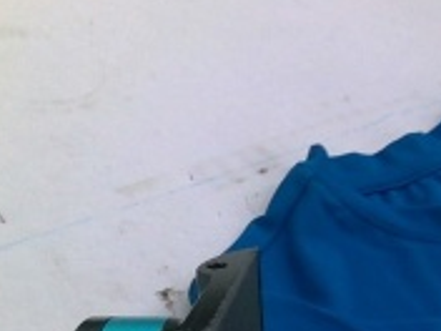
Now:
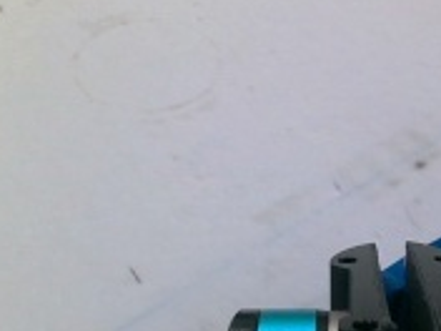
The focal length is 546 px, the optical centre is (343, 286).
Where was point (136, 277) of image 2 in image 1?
[1, 218]
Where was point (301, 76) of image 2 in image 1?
[174, 96]
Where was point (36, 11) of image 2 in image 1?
out of view
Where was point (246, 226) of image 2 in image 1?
[108, 194]
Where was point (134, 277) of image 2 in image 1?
out of view
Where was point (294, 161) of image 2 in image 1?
[157, 155]
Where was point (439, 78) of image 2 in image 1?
[289, 115]
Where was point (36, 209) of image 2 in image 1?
out of view
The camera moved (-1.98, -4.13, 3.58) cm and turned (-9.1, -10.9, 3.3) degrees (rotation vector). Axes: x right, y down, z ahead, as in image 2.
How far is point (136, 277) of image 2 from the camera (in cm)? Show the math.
Match in image 1: (1, 218)
Lens distortion: small
Without the rotation = (1, 218) rotated by (9.1, 10.9, -3.3) degrees = (119, 154)
Disparity in y = 154 - 277 = -123 px
Pixels from centre = 154 - 286 = -132 px
Depth = (focal length * move down - pixels from centre * move ahead) / disparity = (546 * (-4.13) - (-132) * 3.58) / (-123) = (-2254.98 - (-472.56)) / (-123) = -1782.42 / (-123) = 14.5 cm
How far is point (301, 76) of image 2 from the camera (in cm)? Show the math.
Match in image 1: (174, 96)
Lens distortion: small
Without the rotation = (174, 96) rotated by (9.1, 10.9, -3.3) degrees = (262, 11)
Disparity in y = 11 - 76 = -65 px
Pixels from centre = 11 - 286 = -275 px
Depth = (focal length * move down - pixels from centre * move ahead) / disparity = (546 * (-4.13) - (-275) * 3.58) / (-65) = (-2254.98 - (-984.5)) / (-65) = -1270.48 / (-65) = 19.5 cm
